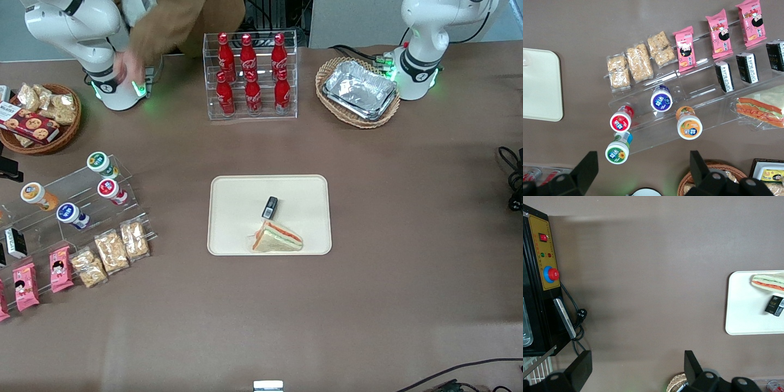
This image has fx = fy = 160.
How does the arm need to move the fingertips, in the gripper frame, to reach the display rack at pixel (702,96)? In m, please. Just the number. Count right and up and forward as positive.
(0.176, 0.008, 0.410)
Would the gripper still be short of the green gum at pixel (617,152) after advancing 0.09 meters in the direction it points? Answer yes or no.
yes
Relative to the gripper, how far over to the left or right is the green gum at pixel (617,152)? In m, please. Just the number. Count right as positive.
-0.081
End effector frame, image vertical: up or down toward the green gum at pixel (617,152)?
down
